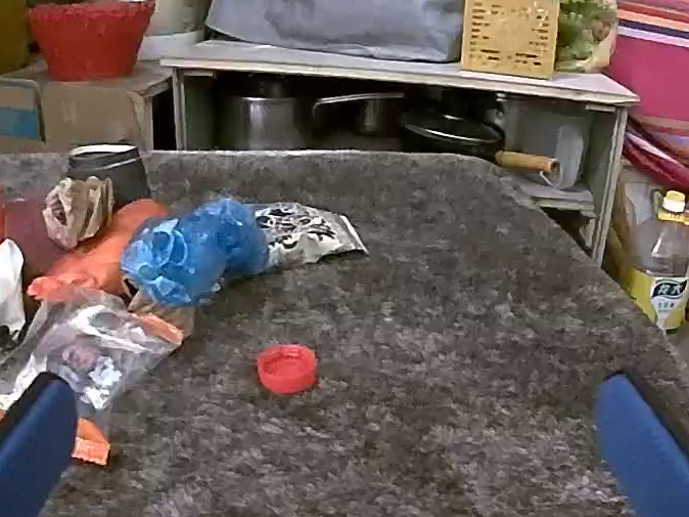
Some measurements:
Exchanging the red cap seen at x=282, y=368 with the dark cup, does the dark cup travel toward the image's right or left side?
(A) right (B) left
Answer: A
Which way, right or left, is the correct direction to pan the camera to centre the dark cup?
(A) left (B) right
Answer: A
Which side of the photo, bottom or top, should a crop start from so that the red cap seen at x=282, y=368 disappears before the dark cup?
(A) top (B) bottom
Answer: B
